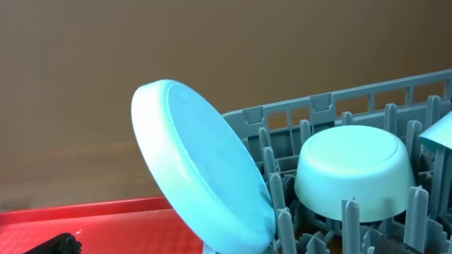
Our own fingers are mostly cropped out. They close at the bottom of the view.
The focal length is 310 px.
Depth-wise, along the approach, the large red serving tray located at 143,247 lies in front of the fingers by 20.9 cm.
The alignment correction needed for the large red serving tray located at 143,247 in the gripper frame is 10.1 cm to the left and 20.6 cm down.
